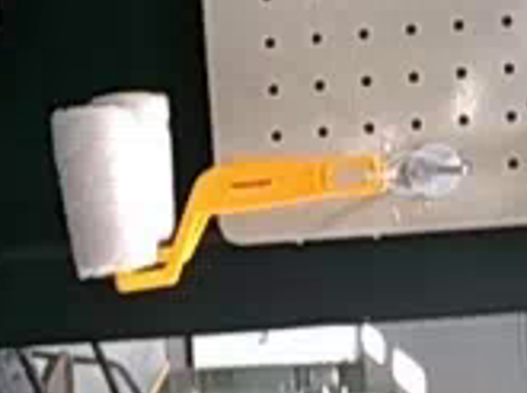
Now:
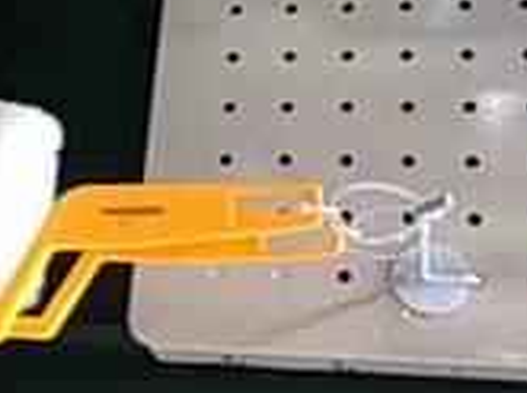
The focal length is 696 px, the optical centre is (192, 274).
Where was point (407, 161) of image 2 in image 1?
[412, 77]
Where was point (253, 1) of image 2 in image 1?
out of view
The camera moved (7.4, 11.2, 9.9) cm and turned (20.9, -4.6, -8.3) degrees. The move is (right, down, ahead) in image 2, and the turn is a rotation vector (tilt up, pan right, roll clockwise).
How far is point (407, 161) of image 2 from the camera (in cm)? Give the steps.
Same point in image 1: (412, 77)
Lens distortion: small
With the camera's turn undone = (412, 77) rotated by (-20.9, 4.6, 8.3) degrees = (477, 371)
Shift in y = 371 − 161 = 210 px
Pixels from centre = 371 − 274 = 97 px
Depth = (focal length × move down − pixels from centre × move ahead) / shift = (696 × 11.2 − 97 × 9.9) / 210 = (7795.2 − 960.3) / 210 = 6834.9 / 210 = 32.5 cm
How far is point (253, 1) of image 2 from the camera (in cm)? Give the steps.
Same point in image 1: out of view, so can't triangulate
Estimated depth ≈ 36.6 cm
